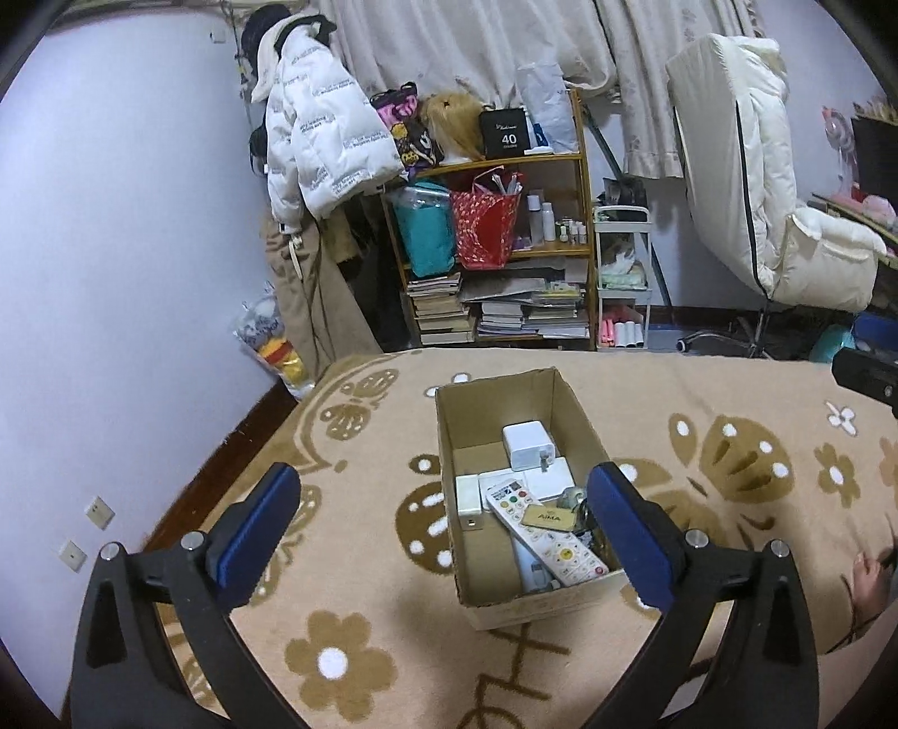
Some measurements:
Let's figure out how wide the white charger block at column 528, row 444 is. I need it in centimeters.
~5.4 centimeters
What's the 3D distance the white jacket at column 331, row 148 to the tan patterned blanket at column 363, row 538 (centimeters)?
~86.5 centimeters
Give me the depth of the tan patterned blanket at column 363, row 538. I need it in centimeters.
~36.1 centimeters
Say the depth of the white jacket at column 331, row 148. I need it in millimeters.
~728 millimeters
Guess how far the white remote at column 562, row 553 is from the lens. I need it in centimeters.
~26.4 centimeters
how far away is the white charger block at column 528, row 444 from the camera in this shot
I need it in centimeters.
~38.0 centimeters
